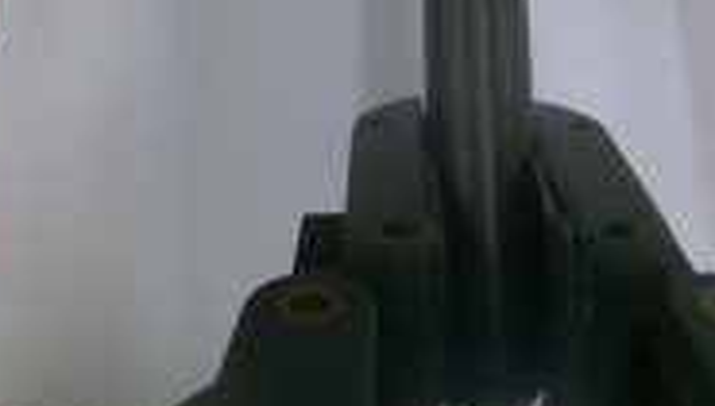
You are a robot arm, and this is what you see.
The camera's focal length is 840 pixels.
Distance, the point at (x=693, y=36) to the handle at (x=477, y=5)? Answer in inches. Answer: 3.5
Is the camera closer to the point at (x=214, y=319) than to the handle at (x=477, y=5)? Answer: nope
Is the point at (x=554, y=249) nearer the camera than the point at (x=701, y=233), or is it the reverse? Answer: point at (x=554, y=249)
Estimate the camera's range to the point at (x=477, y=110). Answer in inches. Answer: 3.5
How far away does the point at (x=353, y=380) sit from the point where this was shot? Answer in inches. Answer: 2.5
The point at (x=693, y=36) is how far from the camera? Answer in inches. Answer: 6.3
